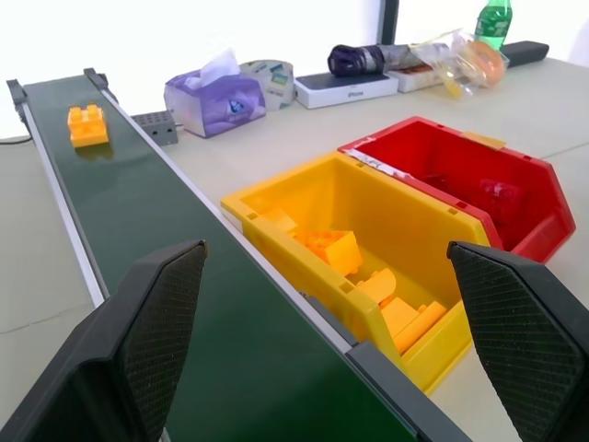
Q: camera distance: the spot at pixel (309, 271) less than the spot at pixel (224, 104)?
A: Yes
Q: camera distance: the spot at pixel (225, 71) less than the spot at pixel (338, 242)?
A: No
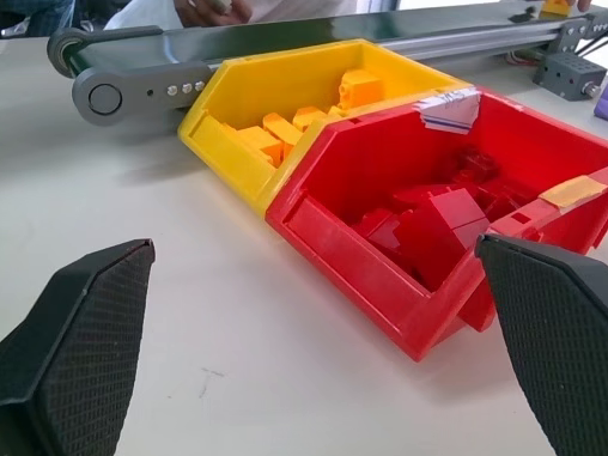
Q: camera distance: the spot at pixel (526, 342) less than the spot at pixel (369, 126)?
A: Yes
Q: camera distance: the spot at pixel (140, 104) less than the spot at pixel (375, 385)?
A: No
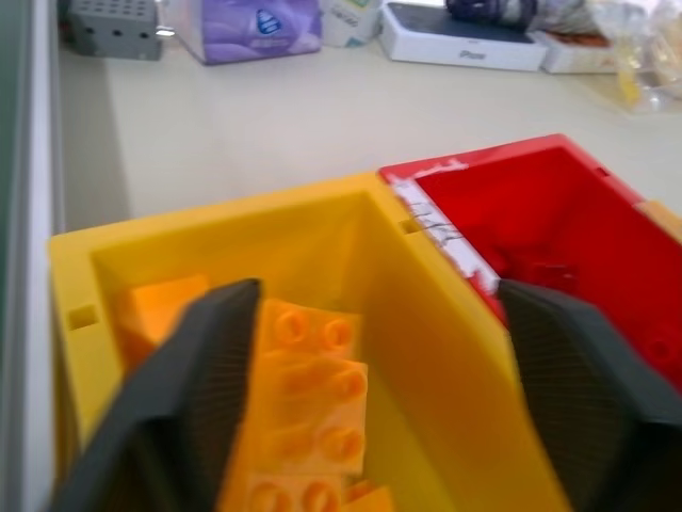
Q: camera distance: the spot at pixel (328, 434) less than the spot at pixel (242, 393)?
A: No
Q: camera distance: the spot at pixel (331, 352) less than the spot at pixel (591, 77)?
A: Yes
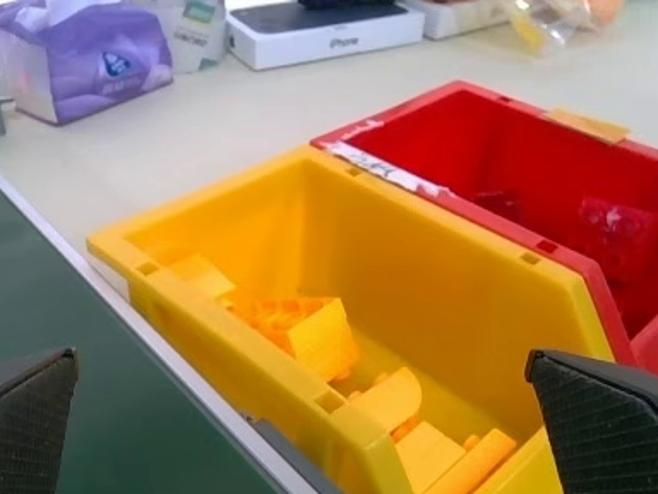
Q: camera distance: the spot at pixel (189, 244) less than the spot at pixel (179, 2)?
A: Yes
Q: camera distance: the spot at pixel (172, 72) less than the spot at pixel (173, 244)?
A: No
